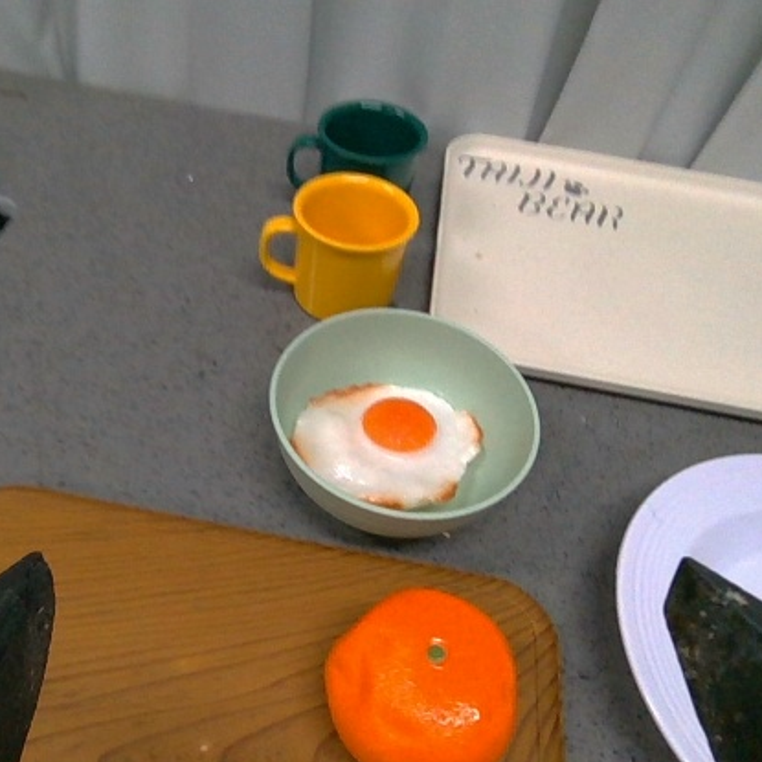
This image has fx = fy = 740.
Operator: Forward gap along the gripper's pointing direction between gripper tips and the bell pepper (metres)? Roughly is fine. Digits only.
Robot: No bell pepper in this image.
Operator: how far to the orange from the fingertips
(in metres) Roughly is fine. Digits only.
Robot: 0.18
